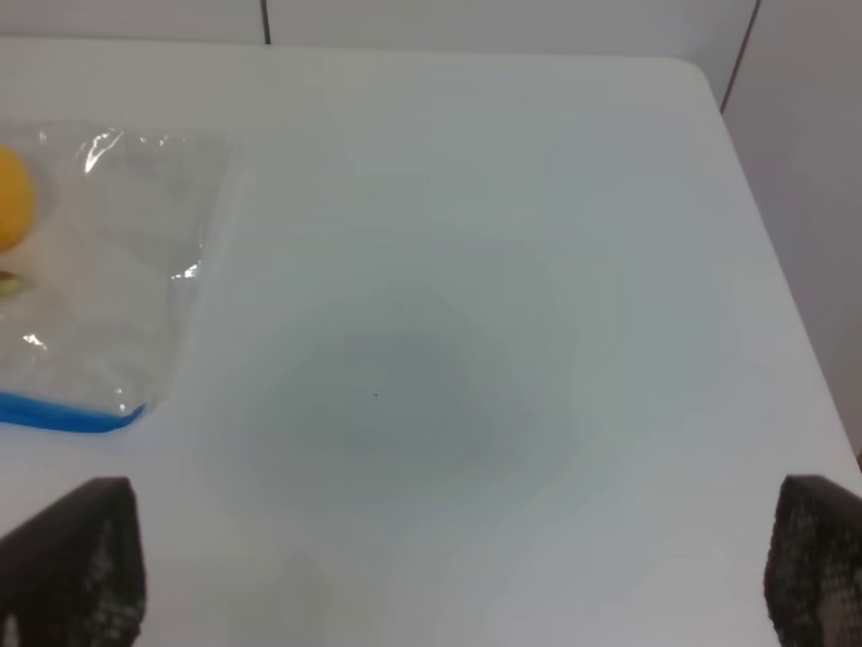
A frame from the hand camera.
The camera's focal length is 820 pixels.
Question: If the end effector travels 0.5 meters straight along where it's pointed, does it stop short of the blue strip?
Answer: No.

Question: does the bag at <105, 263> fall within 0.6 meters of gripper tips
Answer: Yes.

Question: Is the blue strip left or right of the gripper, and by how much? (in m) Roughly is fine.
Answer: Left 0.21 meters.

